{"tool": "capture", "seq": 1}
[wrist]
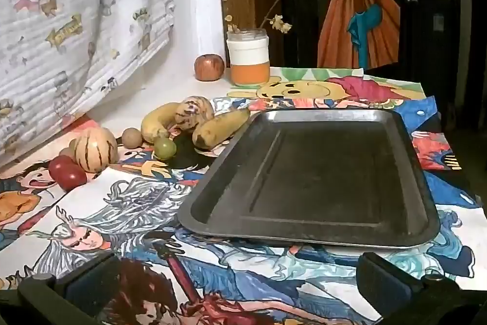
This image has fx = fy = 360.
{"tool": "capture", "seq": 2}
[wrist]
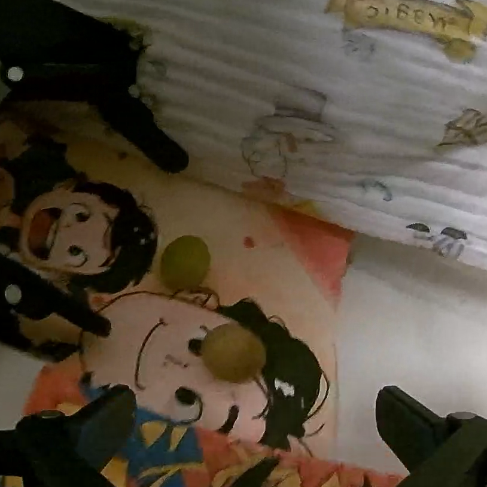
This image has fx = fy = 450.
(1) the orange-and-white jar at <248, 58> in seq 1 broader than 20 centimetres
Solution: no
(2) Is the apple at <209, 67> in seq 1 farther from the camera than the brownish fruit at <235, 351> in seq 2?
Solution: yes
